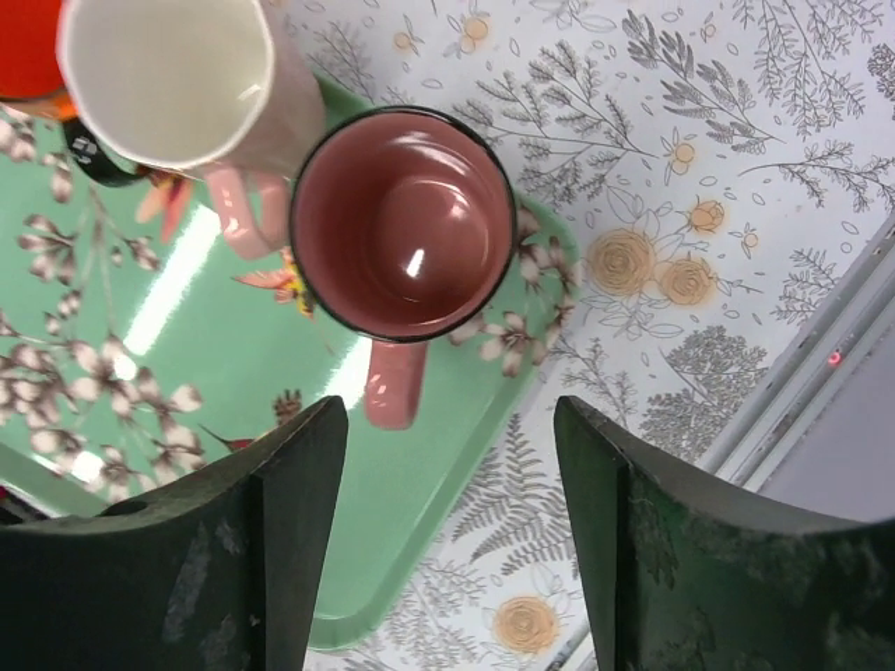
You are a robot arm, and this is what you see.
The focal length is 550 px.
Suppose the lens faces south horizontally: is the orange mug at pixel 32,87 more to the west or east of the image centre?
east
In a photo editor, should I drag the orange mug at pixel 32,87 left or right to bring it horizontally closer to the red mug at pixel 402,217?
right
Trimming the image from the bottom edge upward, which of the orange mug at pixel 32,87 or the red mug at pixel 402,217 stays visible longer?
the orange mug
